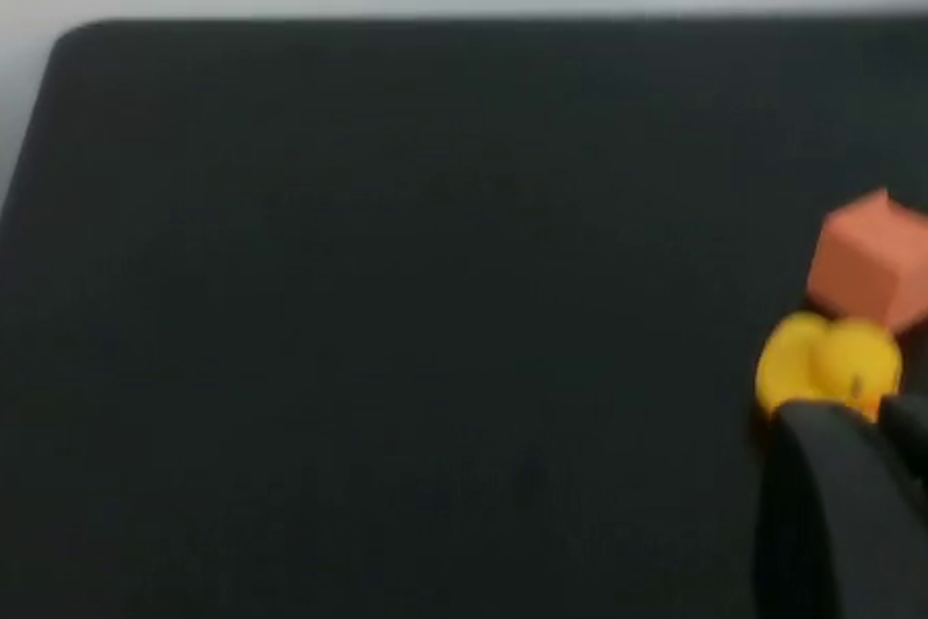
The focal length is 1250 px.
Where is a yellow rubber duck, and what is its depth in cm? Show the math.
Position in the image: (811, 360)
Edges: (758, 361), (900, 370)
Size in the image = √((900 − 758)² + (370 − 361)²) = 142 px
Actual size ≈ 5.4 cm
Depth = focal length × actual size / size in the image = 1250 × 5.4 / 142 = 47.5 cm
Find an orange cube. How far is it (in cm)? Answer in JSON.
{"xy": [885, 256], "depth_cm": 48.4}
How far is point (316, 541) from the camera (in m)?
0.40
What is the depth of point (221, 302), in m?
0.50
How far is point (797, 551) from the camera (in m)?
0.11
